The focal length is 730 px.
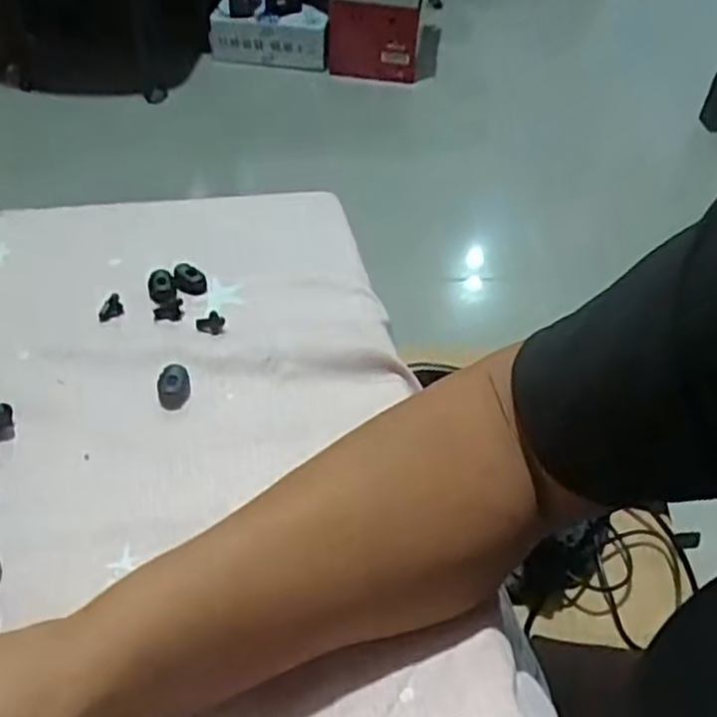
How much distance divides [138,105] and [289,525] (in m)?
1.765

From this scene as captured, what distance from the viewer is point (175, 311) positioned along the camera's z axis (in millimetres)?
459

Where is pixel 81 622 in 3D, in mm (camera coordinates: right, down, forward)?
(-93, 89, 247)

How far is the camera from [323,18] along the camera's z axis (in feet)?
6.361

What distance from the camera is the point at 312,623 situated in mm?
284

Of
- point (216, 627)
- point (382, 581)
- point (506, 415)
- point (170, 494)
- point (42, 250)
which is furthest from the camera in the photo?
point (42, 250)

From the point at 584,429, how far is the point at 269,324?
0.219 metres

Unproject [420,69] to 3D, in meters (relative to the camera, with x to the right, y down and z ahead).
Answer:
(0.191, -0.888, 2.255)

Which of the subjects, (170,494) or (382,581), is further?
(170,494)

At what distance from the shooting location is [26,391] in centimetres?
40.3

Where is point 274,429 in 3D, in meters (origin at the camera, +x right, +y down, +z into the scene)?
(-0.045, 0.038, 0.397)

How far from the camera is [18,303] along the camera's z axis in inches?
17.92

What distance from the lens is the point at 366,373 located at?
0.428 m

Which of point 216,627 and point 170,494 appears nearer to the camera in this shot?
point 216,627

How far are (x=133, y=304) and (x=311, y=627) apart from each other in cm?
25.6

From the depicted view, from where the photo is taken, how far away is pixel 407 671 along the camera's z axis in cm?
31.0

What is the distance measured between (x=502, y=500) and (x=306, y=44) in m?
1.760

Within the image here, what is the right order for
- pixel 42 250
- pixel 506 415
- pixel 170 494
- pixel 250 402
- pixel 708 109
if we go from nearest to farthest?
pixel 506 415 < pixel 170 494 < pixel 250 402 < pixel 42 250 < pixel 708 109

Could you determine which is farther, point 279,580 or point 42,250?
point 42,250

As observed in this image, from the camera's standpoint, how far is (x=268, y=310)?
1.523 ft

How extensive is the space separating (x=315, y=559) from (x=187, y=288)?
0.247m

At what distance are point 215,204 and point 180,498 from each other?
0.842 feet

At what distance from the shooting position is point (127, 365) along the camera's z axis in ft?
1.385
